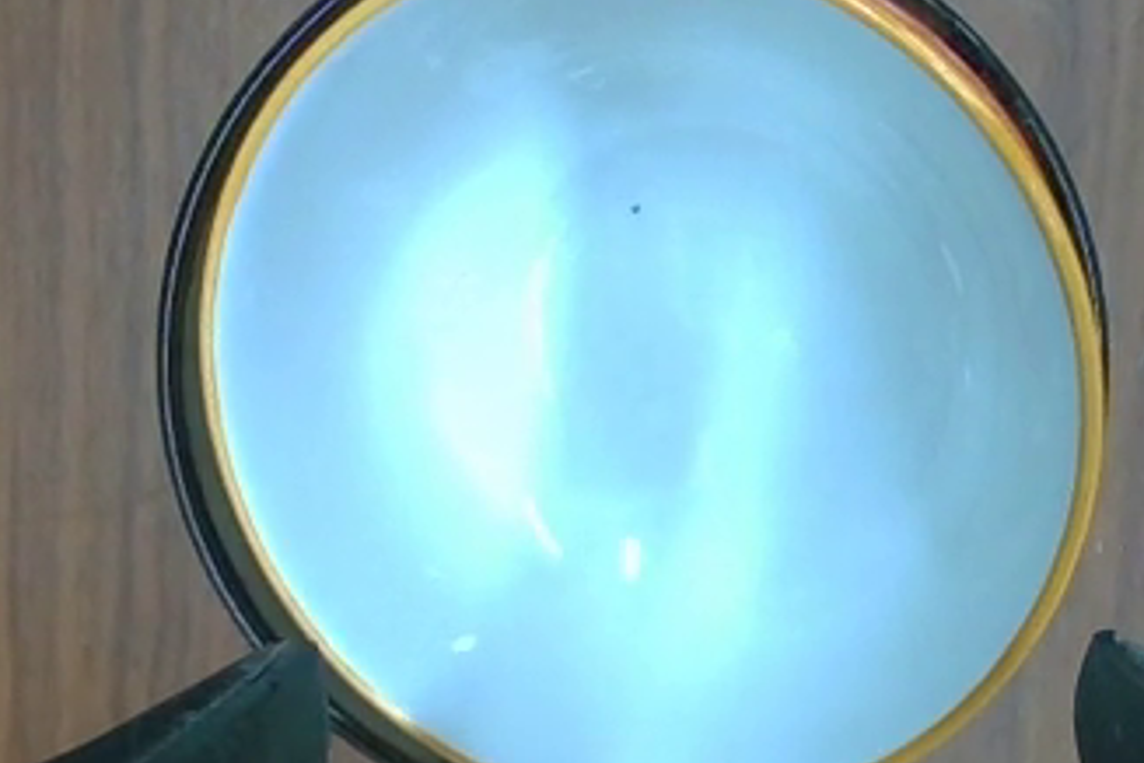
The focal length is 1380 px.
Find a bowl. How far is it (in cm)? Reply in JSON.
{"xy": [530, 463], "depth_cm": 18.5}
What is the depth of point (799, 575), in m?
0.178
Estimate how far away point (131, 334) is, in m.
0.250
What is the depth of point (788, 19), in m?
0.148
